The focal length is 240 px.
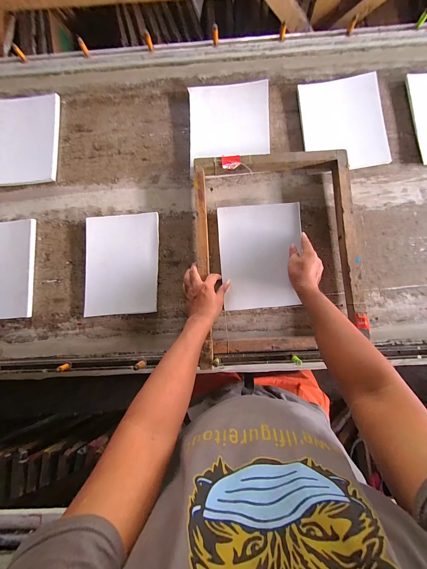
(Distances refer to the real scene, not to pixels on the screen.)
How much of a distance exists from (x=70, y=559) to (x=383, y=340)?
2.194 feet

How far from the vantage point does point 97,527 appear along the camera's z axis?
0.237 meters

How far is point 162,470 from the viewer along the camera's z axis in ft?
1.073

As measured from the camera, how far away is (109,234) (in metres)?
0.630

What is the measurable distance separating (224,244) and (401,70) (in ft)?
2.318

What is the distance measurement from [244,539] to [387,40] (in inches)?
43.30

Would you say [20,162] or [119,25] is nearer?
[20,162]

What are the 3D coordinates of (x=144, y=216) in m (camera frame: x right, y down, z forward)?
(-0.185, -0.186, 0.640)

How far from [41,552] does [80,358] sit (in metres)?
0.451

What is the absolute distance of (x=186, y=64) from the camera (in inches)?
26.40

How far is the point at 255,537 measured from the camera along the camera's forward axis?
0.758 ft

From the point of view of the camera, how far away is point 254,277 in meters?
0.628

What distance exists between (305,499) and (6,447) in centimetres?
135.4

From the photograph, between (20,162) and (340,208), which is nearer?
(340,208)

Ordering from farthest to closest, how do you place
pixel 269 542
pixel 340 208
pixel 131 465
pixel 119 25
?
pixel 119 25 → pixel 340 208 → pixel 131 465 → pixel 269 542

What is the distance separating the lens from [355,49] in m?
0.657

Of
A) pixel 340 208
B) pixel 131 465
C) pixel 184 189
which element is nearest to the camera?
pixel 131 465

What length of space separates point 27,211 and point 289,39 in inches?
34.44

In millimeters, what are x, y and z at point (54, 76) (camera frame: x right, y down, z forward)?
(-464, -609, 689)

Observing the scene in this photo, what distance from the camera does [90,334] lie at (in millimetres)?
643

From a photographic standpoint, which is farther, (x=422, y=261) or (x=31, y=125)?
(x=31, y=125)

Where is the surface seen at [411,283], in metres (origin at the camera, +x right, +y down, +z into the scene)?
(0.505, -0.003, 0.592)

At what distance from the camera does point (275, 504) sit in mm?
259
